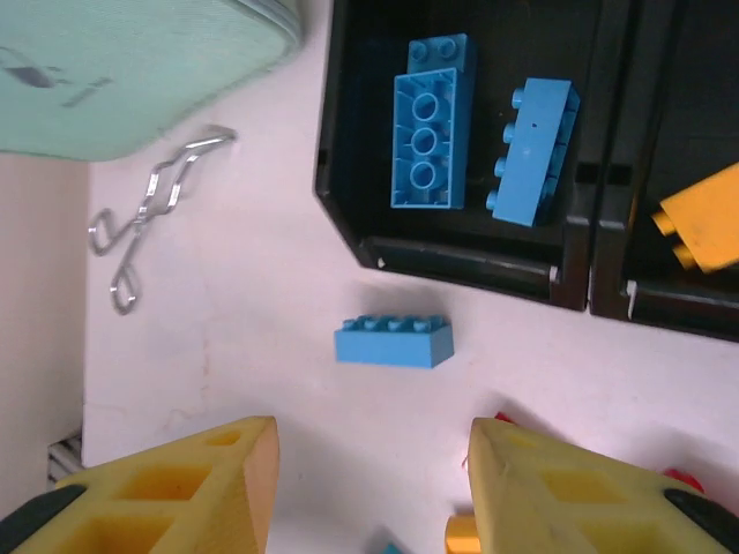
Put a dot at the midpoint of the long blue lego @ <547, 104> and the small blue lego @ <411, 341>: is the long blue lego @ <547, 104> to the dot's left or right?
Right
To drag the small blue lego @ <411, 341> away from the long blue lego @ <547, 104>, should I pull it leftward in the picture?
Yes
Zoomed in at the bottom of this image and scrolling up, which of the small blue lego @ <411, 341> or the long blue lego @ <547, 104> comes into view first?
The small blue lego
